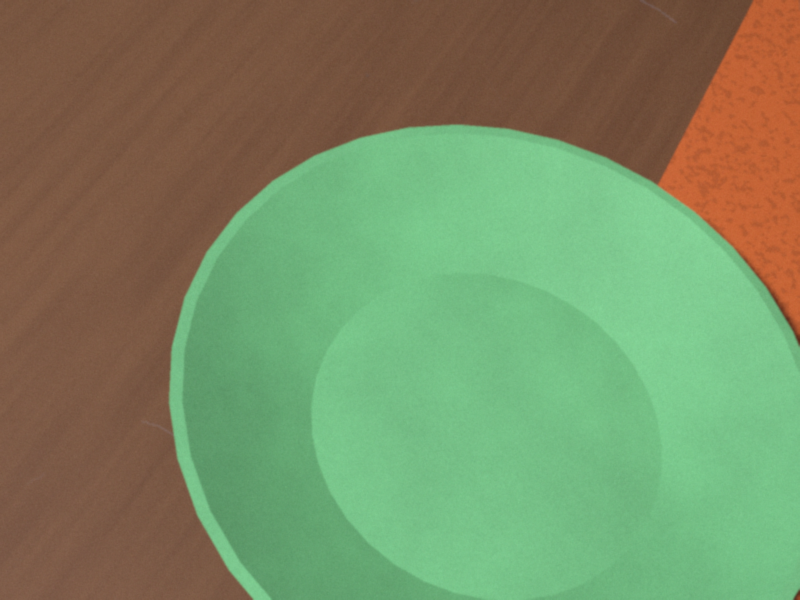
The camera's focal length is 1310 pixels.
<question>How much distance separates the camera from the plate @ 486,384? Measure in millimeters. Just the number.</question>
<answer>347</answer>
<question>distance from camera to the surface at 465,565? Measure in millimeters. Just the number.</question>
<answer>319</answer>
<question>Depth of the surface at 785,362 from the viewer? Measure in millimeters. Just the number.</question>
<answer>345</answer>
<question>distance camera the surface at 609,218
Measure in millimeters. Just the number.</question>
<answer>367</answer>
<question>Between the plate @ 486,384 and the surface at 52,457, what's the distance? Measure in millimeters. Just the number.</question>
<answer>112</answer>
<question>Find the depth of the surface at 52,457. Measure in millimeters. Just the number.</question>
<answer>320</answer>
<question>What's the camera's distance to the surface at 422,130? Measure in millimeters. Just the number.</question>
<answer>361</answer>
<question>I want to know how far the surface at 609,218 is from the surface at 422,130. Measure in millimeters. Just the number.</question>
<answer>58</answer>
